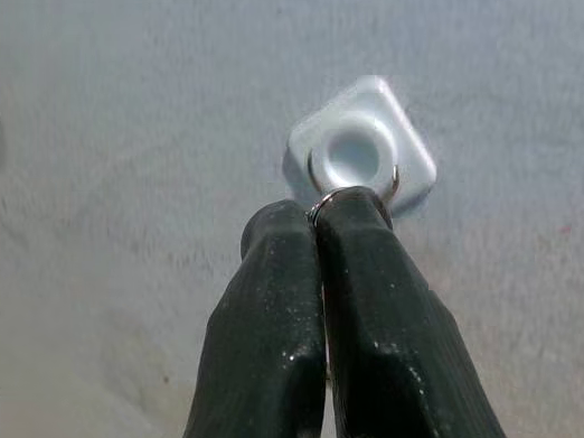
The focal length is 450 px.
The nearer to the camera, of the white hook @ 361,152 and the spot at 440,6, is the spot at 440,6.
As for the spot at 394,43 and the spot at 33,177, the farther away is the spot at 33,177.
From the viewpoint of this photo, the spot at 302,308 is 6.2 cm away.
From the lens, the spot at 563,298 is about 12.7 cm away.
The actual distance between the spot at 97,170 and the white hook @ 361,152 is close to 12.4 cm.
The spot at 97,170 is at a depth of 20.2 cm.
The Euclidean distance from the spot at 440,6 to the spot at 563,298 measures 8.6 cm.
